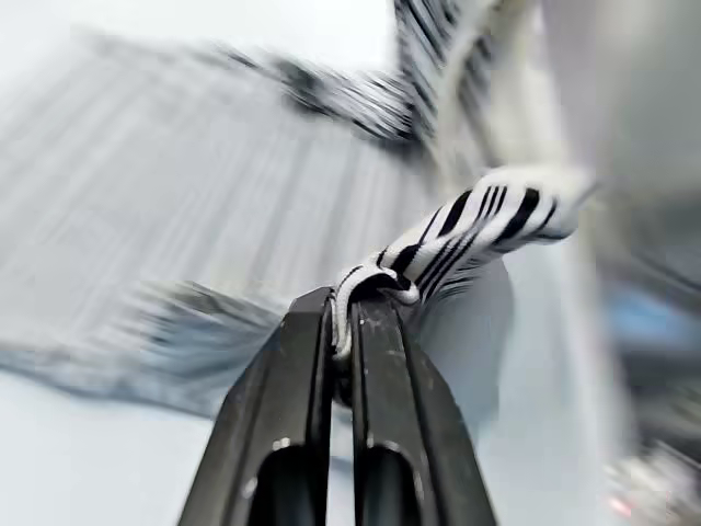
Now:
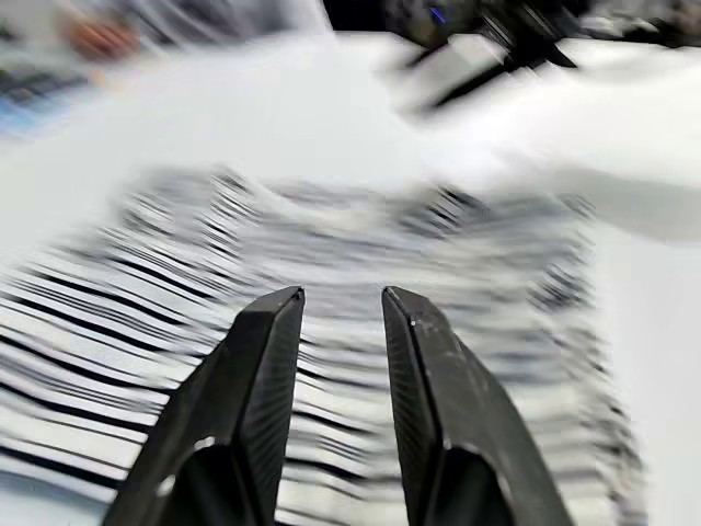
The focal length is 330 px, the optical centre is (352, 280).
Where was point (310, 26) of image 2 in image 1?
out of view
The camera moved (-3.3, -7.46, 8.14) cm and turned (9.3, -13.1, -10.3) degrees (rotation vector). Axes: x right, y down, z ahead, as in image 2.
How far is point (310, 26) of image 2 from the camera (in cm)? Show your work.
In image 1: out of view, so can't triangulate
Estimated depth ≈ 85.3 cm
